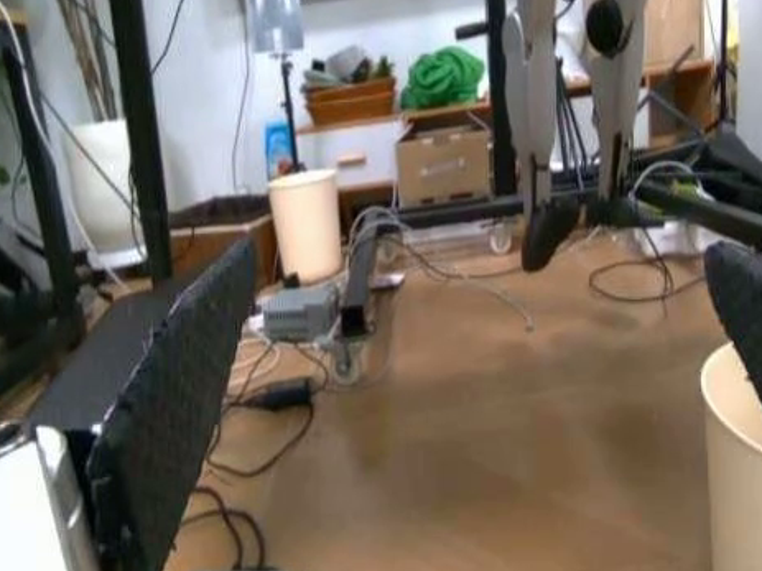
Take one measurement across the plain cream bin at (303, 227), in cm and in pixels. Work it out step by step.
Actual size ≈ 20.4 cm
Opposite edges: (277, 232), (337, 222)
Size in the image = √((337 − 277)² + (232 − 222)²) = 61 px
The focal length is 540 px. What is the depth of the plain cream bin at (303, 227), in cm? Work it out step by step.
Distance from the camera = focal length × actual size / size in the image = 540 × 20.4 / 61 = 180.6 cm
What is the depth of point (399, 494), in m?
0.852
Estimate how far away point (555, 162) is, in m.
2.246
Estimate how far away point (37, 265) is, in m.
1.697
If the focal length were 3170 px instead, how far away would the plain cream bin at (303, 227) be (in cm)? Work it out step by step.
Distance from the camera = focal length × actual size / size in the image = 3170 × 20.4 / 61 = 1060.1 cm
